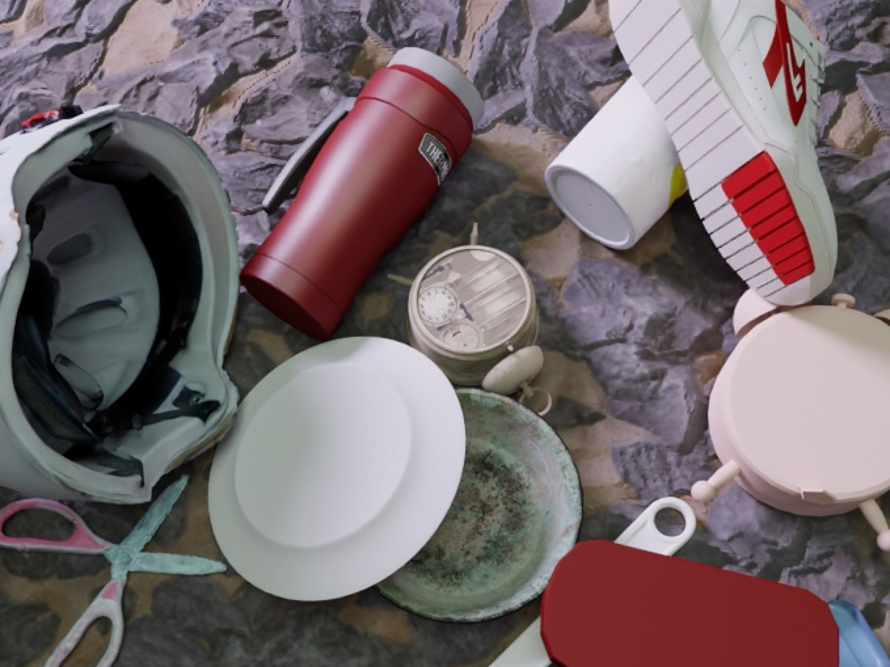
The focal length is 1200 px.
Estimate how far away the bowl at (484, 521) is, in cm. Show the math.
Opposite edges: (515, 401), (427, 618)
Actual size across the line of sight ≈ 15.5 cm
Apparent size = √((515 - 427)² + (618 - 401)²) = 234 px
Depth = focal length × actual size / apparent size = 1200 × 15.5 / 234 = 79.5 cm
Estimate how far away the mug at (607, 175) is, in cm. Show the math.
Opposite edges: (663, 121), (570, 221)
Actual size across the line of sight ≈ 9.4 cm
Apparent size = √((663 - 570)² + (221 - 121)²) = 137 px
Depth = focal length × actual size / apparent size = 1200 × 9.4 / 137 = 82.3 cm
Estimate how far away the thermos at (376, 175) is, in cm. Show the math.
Opposite edges: (449, 61), (265, 307)
Actual size across the line of sight ≈ 21.7 cm
Apparent size = √((449 - 265)² + (307 - 61)²) = 307 px
Depth = focal length × actual size / apparent size = 1200 × 21.7 / 307 = 84.8 cm
